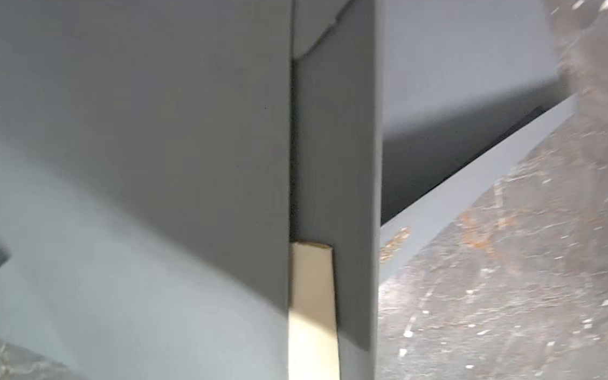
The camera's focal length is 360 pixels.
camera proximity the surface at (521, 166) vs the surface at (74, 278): The surface at (74, 278)
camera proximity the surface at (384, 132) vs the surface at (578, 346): The surface at (384, 132)
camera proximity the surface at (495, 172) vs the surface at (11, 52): The surface at (11, 52)
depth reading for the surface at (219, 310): 0.135 m
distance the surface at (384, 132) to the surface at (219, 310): 0.087 m
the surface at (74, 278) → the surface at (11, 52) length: 0.065 m
